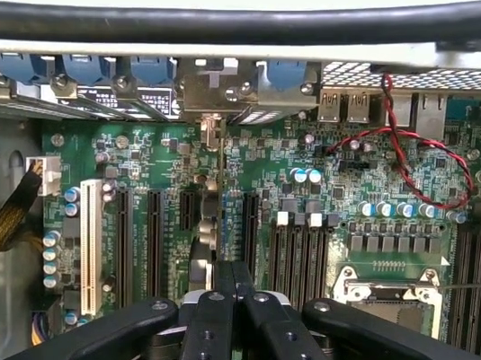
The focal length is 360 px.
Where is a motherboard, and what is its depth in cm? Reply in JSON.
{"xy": [321, 223], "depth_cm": 21.7}
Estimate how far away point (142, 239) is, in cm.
23.3
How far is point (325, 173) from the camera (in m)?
0.230
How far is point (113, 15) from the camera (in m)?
0.070
